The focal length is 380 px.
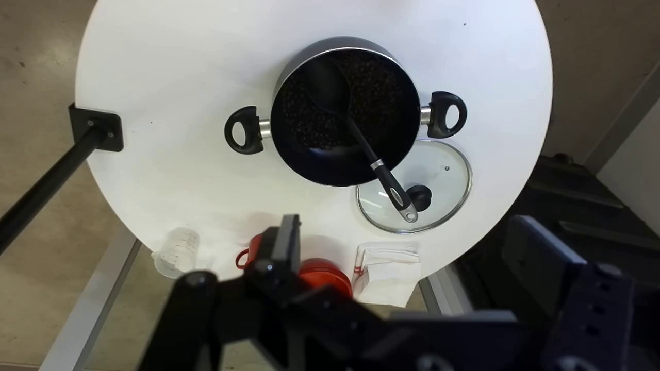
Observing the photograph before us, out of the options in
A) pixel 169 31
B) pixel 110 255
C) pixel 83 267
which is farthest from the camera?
pixel 83 267

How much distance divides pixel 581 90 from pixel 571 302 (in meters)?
1.790

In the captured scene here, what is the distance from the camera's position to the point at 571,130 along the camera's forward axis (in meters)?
1.645

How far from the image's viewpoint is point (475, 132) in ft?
2.431

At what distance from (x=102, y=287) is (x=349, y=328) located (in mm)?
1188

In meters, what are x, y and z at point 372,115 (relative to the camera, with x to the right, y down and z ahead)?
(0.079, -0.130, 0.703)

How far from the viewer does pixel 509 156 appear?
0.778 meters

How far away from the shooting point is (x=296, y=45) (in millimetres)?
630

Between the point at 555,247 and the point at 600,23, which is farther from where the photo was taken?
the point at 600,23

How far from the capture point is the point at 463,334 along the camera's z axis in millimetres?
92

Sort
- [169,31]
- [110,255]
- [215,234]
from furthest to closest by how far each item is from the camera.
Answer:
[110,255], [215,234], [169,31]

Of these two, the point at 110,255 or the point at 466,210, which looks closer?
the point at 466,210

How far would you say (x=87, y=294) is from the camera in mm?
1025

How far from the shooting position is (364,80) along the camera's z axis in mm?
660

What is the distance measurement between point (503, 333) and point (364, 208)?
737 mm

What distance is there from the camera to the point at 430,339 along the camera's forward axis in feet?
0.291

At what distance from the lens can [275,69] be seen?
2.133ft

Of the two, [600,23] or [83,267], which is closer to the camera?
[600,23]

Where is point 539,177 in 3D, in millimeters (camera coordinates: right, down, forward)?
(789, -31, 1423)

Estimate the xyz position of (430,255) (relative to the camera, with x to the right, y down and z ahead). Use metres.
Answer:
(0.248, 0.171, 0.924)

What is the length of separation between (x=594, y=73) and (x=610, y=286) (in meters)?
1.767

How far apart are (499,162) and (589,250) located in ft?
1.899

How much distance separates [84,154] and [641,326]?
2.419 feet
